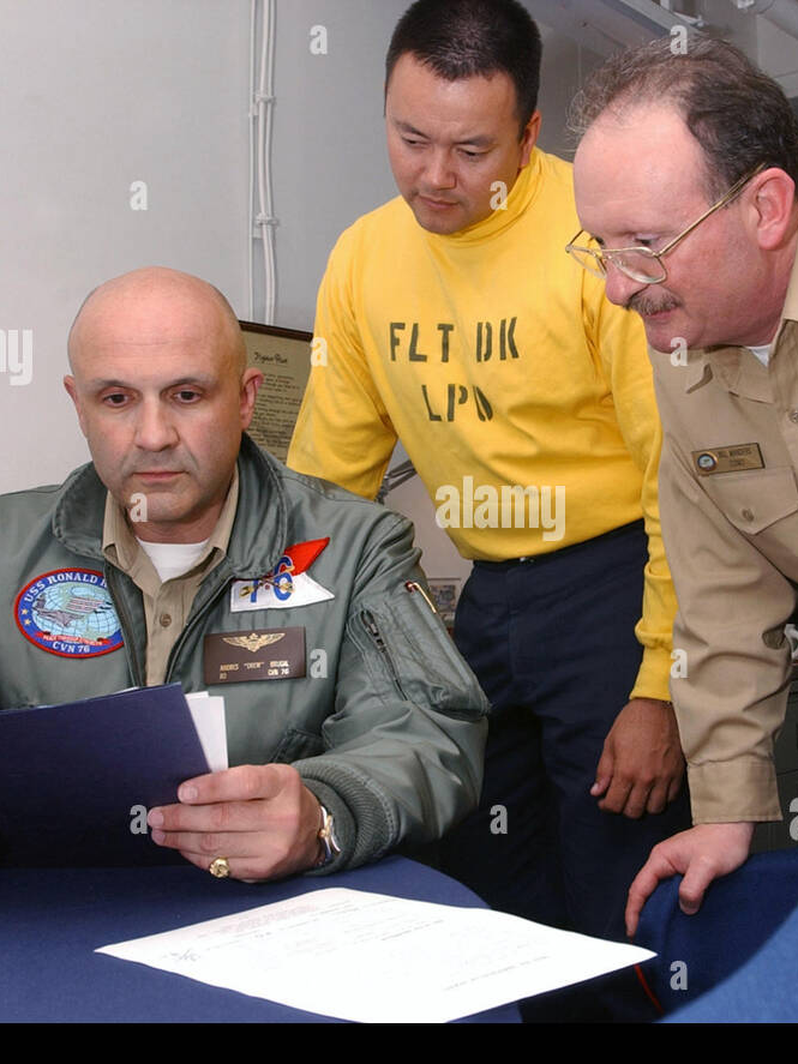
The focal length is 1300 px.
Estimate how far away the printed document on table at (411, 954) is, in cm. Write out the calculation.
Endpoints: (99, 950), (652, 957)
Actual span: about 38.8 cm
Span in the image = sqrt((652 - 99)^2 + (957 - 950)^2) = 553 px
Distance from the camera = focal length * actual span / span in the image = 1300 * 38.8 / 553 = 91.2 cm
